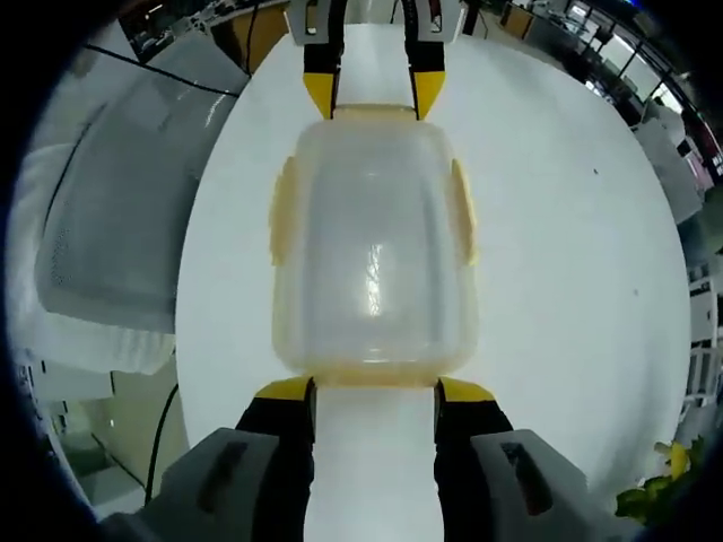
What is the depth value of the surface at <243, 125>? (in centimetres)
24.4
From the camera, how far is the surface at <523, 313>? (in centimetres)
18.8
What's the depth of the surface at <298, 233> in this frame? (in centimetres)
19.3
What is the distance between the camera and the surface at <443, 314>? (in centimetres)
18.6
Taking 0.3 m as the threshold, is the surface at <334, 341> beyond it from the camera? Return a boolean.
False
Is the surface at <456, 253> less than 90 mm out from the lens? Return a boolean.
False
